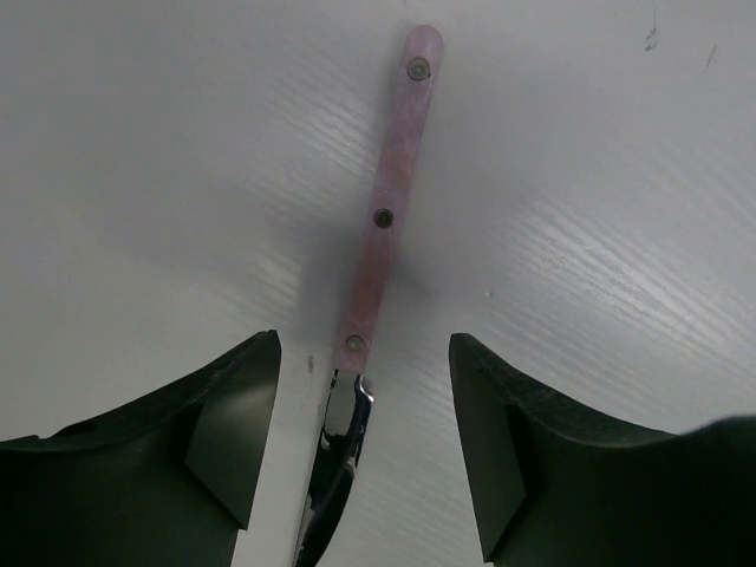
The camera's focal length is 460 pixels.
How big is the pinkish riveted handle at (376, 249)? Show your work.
Actual size ≈ 11.6 cm
Edges: (349, 370), (428, 26)
Apparent size = √((428 - 349)² + (370 - 26)²) = 353 px
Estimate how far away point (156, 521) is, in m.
0.069
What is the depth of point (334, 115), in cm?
14.3
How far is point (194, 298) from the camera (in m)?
0.165
